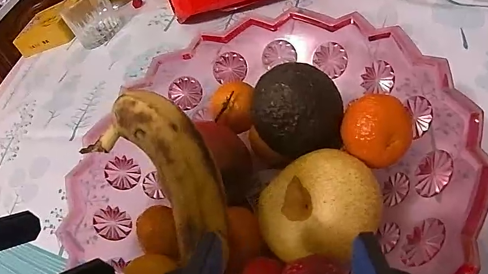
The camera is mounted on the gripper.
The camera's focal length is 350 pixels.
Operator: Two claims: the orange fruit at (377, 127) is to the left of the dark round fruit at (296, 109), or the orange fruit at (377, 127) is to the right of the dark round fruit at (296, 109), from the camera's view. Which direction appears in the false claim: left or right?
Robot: Left.
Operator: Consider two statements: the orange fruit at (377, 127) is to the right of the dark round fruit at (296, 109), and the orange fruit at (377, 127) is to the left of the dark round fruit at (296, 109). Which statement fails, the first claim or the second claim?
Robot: The second claim.
